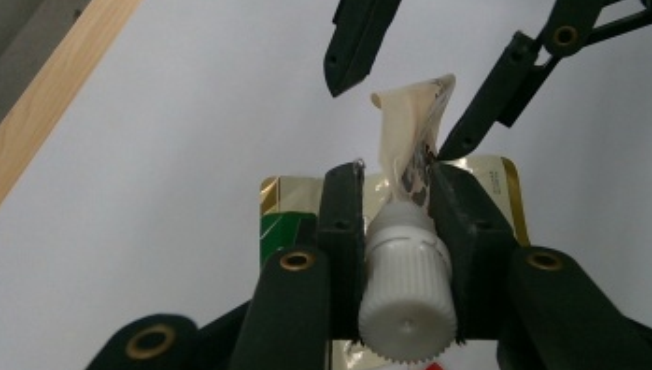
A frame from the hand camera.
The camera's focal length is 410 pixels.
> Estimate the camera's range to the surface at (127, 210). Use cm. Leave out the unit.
33.0
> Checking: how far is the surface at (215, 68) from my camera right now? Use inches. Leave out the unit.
14.2
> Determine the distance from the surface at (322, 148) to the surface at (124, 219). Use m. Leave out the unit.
0.165
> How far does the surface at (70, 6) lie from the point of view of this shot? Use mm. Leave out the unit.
1399
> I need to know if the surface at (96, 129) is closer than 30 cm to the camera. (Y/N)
N
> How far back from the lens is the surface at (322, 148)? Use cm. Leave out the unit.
31.1
